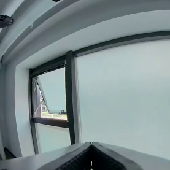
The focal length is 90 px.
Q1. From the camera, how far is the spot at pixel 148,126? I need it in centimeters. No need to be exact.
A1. 69

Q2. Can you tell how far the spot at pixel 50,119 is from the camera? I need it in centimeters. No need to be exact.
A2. 117

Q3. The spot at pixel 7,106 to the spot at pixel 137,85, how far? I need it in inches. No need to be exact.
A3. 81

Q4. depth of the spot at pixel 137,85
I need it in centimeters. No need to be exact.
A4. 79

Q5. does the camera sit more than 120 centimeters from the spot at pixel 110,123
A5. No.

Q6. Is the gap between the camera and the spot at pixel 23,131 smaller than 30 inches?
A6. No.

